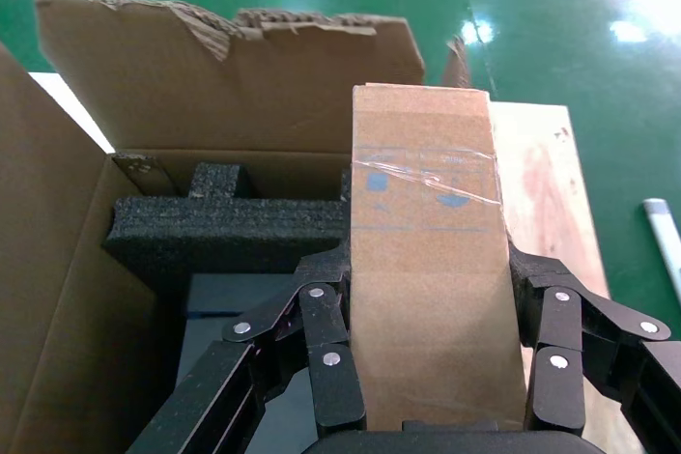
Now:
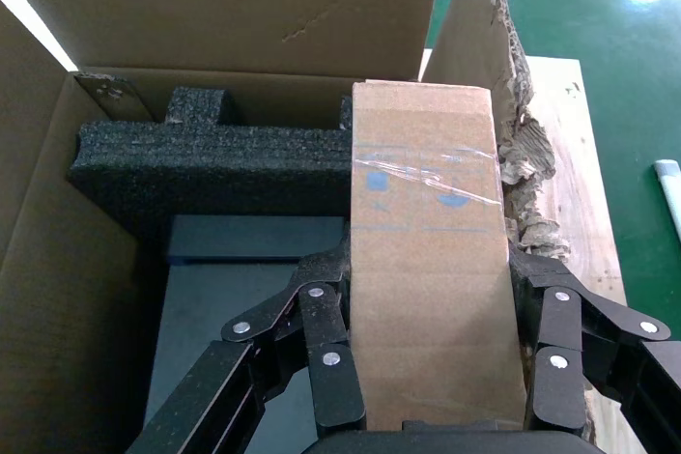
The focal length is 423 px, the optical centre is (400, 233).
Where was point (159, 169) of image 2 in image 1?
[183, 238]
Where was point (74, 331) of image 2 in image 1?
[103, 382]
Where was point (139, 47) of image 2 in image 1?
[168, 133]
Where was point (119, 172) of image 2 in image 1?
[148, 241]
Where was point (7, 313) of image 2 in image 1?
[52, 369]
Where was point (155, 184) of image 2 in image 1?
[178, 250]
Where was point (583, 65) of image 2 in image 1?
[571, 110]
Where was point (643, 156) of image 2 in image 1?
[632, 196]
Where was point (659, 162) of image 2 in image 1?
[647, 201]
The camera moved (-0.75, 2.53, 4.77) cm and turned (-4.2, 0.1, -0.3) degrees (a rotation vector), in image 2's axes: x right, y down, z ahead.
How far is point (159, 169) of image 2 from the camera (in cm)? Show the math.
Match in image 1: (183, 238)
Lens distortion: small
Corrected for the turn = (183, 238) rotated by (4.2, -0.1, 0.3) degrees = (182, 206)
Parallax in y = 206 - 169 = 37 px
Pixels from centre = 206 - 233 = -27 px
Depth = (focal length * move down - pixels from centre * move ahead) / parallax = (423 * 2.53 - (-27) * 4.77) / 37 = (1070.19 - (-128.79)) / 37 = 1198.98 / 37 = 32.4 cm
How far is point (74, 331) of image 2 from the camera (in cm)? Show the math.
Match in image 1: (103, 382)
Lens distortion: small
Corrected for the turn = (103, 382) rotated by (4.2, -0.1, 0.3) degrees = (108, 347)
Parallax in x = 108 - 74 = 34 px
Pixels from centre = 108 - 400 = -292 px
Depth = (focal length * move right - pixels from centre * move ahead) / parallax = (423 * (-0.75) - (-292) * 4.77) / 34 = (-317.25 - (-1392.84)) / 34 = 1075.59 / 34 = 31.6 cm
